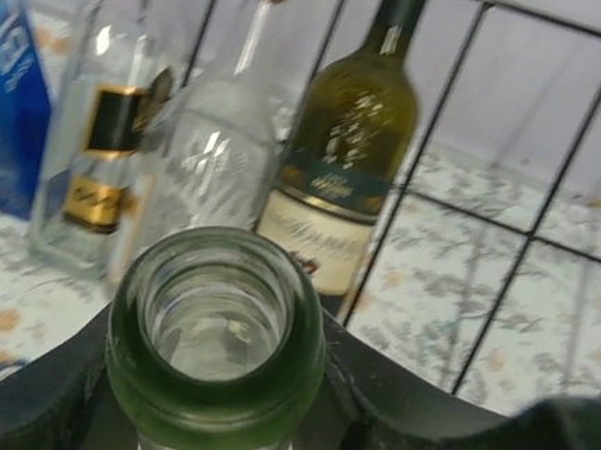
**Question:** Let me know the depth of point (126, 244).
**Answer:** Approximately 15.5 in

**Question:** How far does the camera sit from point (260, 439)?
**Answer:** Approximately 3.7 in

**Question:** Could you tell me how far apart point (282, 169) and point (525, 371) really are?
**Answer:** Approximately 10.1 in

